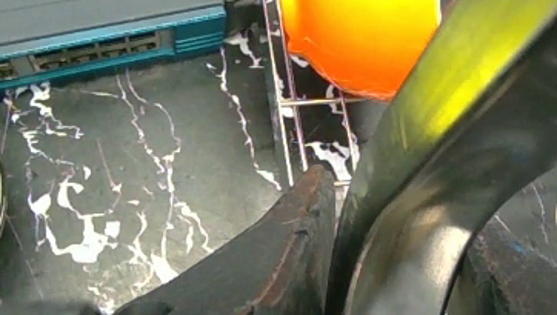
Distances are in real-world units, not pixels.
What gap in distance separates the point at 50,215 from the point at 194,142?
7.4cm

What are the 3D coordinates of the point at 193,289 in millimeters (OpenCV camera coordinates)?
(-10, 16, 88)

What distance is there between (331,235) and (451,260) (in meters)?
0.03

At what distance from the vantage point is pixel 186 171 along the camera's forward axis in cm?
34.9

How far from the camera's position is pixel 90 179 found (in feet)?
1.12

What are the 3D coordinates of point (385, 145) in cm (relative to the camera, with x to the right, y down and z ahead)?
(1.5, -0.2, 9.0)

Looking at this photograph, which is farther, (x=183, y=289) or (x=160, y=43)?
(x=160, y=43)

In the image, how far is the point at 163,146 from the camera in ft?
1.15

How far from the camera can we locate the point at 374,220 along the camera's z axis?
0.09 m

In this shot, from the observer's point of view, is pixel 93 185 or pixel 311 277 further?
pixel 93 185

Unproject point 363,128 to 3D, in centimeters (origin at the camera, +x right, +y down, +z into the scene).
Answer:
(4.8, -1.6, 36.5)

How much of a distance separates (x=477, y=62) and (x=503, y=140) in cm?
1.0

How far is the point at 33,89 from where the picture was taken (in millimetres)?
351

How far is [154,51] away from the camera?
1.147ft

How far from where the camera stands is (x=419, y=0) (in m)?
0.24

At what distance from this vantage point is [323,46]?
0.865ft

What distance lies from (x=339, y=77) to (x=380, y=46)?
0.093 feet

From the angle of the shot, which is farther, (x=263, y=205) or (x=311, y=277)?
(x=263, y=205)

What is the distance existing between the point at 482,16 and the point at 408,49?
19.2 centimetres

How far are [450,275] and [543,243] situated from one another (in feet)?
0.95

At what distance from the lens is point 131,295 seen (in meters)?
0.33
